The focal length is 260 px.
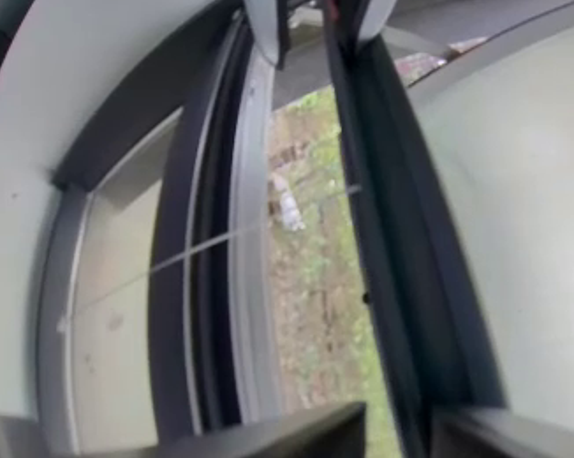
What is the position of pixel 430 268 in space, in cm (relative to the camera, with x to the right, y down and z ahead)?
(6.2, 1.7, 10.4)

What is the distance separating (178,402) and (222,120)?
9.58 inches

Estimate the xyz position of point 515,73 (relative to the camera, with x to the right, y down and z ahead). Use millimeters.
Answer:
(372, -311, 336)

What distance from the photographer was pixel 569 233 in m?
0.22

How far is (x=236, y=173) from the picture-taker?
9.52 inches

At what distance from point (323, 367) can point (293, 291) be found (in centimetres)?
52.2

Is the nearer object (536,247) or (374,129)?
(374,129)

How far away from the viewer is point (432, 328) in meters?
0.10

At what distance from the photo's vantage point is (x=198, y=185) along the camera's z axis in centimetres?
22.6

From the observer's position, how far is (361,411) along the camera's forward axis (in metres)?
0.09

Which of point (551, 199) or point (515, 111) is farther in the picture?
point (515, 111)

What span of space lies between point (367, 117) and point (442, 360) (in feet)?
0.47

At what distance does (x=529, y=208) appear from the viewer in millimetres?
273

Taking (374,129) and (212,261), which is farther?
(212,261)

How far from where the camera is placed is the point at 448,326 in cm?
9.1

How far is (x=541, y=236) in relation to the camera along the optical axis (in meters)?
0.25

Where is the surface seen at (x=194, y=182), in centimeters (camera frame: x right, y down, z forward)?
(-7.4, -3.7, 22.5)

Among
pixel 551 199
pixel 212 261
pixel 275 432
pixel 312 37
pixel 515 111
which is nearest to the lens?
pixel 275 432

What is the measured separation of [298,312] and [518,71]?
1598 mm

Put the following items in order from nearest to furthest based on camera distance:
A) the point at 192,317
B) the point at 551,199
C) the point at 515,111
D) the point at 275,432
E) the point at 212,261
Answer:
the point at 275,432
the point at 192,317
the point at 212,261
the point at 551,199
the point at 515,111

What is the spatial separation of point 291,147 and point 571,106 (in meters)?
2.10

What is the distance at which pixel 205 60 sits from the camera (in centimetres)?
39.5

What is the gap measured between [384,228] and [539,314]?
0.31 m
